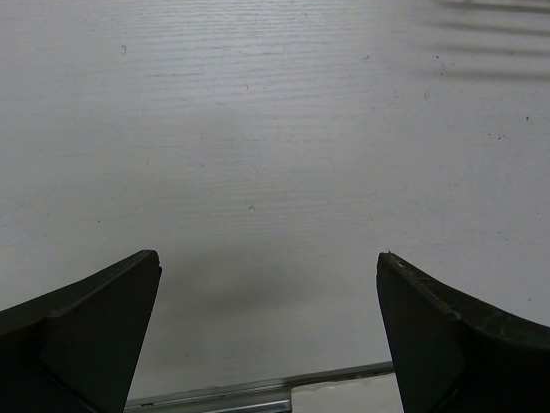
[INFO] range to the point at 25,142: 23.8cm
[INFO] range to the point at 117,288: 11.4cm
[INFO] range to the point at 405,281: 11.4cm
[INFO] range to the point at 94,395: 10.0cm
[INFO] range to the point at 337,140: 26.6cm
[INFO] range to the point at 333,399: 29.8cm
